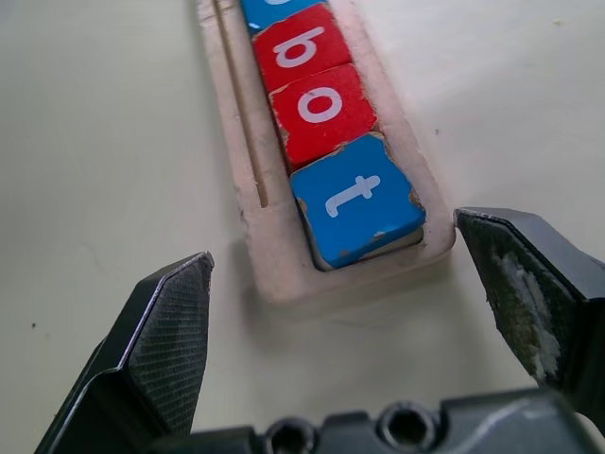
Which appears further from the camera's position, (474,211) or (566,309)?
(474,211)

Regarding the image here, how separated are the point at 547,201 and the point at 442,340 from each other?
0.051 metres

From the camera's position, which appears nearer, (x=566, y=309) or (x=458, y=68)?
(x=566, y=309)

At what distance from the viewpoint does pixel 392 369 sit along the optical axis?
9.8cm

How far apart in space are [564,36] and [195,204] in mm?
141

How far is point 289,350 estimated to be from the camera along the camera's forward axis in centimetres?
10.5

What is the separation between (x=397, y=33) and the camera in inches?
5.39

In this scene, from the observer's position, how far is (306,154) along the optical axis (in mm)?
112

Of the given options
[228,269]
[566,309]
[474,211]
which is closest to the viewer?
[566,309]

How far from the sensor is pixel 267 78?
0.415ft

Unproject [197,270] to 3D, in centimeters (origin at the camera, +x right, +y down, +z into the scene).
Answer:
(-2.5, 1.1, 9.3)

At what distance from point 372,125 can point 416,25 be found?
0.184 feet

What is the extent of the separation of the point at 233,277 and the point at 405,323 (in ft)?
0.175

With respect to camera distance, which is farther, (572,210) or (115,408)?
(572,210)

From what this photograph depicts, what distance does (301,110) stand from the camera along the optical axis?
119mm

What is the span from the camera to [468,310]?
100 millimetres

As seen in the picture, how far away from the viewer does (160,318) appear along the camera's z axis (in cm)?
7.1

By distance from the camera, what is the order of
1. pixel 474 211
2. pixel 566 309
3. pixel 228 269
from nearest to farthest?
1. pixel 566 309
2. pixel 474 211
3. pixel 228 269

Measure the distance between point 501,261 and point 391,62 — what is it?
8.6 centimetres

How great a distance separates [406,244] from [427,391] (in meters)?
0.038

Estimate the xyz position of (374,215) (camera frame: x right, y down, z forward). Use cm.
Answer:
(2.1, -0.3, 9.9)

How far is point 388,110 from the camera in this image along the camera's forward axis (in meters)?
0.120

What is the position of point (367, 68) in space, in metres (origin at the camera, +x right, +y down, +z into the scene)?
(0.024, -0.054, 0.127)
